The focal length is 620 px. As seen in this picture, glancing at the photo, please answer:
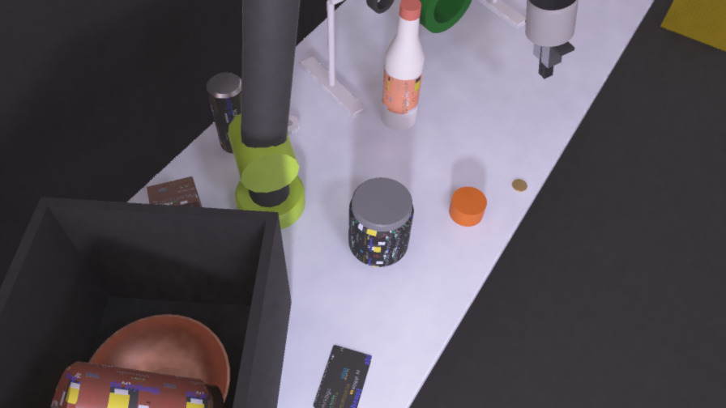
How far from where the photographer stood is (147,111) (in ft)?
3.941

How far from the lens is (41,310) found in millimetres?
668

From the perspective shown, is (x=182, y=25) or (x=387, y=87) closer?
(x=387, y=87)

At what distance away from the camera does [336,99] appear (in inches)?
41.79

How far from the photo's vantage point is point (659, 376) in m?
1.451

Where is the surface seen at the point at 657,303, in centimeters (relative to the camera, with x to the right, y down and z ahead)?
(74.6, 25.1, 156.2)

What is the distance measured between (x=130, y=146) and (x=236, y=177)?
0.354 metres

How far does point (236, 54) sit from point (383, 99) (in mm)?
502

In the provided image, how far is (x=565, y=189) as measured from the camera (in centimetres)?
176.3

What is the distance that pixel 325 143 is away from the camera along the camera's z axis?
1.017 meters

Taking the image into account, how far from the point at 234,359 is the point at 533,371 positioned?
0.885 metres

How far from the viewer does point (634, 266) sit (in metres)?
1.621

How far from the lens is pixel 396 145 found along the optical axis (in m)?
1.019

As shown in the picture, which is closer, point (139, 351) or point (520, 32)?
point (139, 351)

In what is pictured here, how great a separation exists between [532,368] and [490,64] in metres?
0.738

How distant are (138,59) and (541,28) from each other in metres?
0.710

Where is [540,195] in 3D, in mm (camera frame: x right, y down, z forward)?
(502, -24, 1747)

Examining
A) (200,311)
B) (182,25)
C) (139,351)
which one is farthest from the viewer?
(182,25)

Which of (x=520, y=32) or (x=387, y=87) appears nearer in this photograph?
(x=387, y=87)

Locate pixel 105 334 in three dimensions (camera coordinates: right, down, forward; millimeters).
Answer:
(-339, 172, 812)

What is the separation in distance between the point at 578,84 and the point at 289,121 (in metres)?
0.524

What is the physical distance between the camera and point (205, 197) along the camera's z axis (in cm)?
94.8

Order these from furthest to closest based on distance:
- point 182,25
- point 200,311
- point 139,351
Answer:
point 182,25 > point 200,311 > point 139,351
